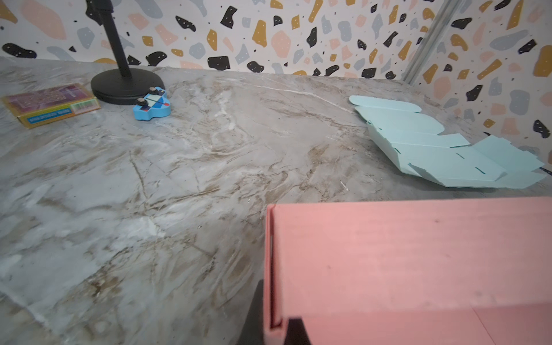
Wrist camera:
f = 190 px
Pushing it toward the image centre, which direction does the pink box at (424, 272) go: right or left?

left

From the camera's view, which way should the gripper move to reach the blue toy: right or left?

left

